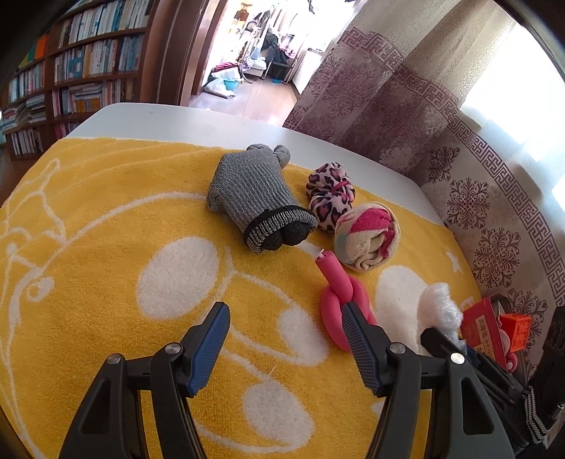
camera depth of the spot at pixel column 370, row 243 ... 18.4 cm
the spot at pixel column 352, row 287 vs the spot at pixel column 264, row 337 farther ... the spot at pixel column 352, row 287
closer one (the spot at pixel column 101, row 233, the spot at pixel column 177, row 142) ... the spot at pixel column 101, row 233
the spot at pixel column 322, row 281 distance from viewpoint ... 18.7 cm
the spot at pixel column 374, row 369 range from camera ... 6.8 cm
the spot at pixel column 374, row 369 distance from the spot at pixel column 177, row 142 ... 29.6 cm
